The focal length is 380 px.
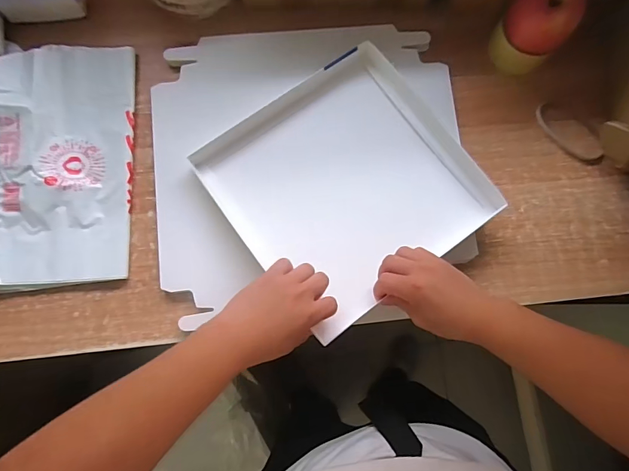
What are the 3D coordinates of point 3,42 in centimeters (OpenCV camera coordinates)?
(-39.2, -24.5, 51.7)

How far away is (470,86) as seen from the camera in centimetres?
53.3

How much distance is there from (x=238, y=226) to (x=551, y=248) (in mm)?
409

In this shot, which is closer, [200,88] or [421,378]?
[200,88]

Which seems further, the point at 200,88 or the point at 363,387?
the point at 363,387

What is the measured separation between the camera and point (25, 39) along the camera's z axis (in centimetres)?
52.7

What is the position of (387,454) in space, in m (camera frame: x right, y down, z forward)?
(0.074, 0.222, 0.380)

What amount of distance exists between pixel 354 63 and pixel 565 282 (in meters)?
0.395

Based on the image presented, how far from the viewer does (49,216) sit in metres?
0.485

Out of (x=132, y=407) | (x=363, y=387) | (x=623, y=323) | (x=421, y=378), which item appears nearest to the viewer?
(x=132, y=407)

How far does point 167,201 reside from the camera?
0.495 metres

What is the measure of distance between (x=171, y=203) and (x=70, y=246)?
130 mm

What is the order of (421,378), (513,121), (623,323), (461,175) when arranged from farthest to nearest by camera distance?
(421,378) > (623,323) > (513,121) > (461,175)

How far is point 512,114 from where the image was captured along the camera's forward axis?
1.712 feet

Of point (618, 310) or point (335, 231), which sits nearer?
point (335, 231)

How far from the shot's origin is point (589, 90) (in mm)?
508

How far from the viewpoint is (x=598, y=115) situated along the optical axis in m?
0.506

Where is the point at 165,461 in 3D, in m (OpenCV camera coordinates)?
(-0.272, 0.416, 0.710)

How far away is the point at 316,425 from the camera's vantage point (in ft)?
3.663

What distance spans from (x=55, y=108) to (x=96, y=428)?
1.374 feet

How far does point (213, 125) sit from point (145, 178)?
115 mm

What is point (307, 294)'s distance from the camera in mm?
387

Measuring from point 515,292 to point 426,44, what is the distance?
0.356 metres
